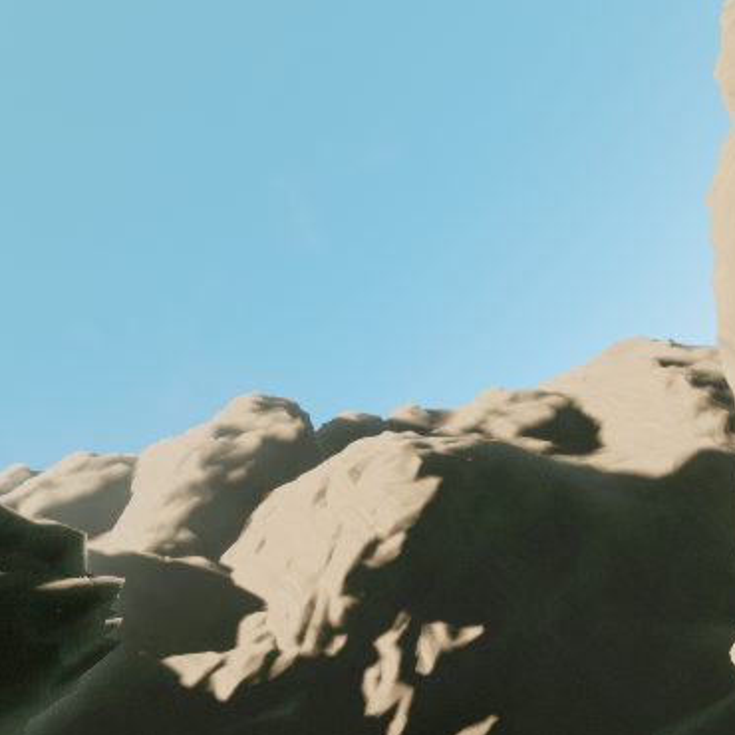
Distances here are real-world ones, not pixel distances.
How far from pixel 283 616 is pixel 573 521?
95.3ft

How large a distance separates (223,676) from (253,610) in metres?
7.95

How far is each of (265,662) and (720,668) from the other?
34317mm

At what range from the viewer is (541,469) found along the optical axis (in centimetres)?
6690

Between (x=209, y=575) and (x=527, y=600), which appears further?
(x=209, y=575)

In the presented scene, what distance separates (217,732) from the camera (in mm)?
45887

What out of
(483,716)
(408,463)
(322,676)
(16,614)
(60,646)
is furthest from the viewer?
(408,463)

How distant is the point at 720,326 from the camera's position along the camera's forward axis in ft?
106

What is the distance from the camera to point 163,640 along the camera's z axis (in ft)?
180

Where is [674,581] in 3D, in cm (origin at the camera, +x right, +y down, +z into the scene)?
(2723, 1960, 6107)

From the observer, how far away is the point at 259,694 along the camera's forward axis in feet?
154

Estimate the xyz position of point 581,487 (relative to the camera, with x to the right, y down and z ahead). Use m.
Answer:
(21.21, 12.52, 68.01)

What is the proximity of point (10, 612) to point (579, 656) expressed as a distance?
5235 centimetres

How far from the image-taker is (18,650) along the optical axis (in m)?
7.68

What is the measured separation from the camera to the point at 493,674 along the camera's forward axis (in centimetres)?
4853

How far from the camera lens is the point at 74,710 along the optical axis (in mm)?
46779

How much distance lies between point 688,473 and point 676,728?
31.7 m

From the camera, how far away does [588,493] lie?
213 feet

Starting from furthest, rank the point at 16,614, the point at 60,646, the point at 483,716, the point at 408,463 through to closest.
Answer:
the point at 408,463
the point at 483,716
the point at 60,646
the point at 16,614

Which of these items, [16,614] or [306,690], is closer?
[16,614]

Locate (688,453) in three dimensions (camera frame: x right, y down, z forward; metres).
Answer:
(34.90, 9.92, 75.85)

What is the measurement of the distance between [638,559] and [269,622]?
115ft

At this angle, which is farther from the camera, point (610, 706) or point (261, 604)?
point (261, 604)
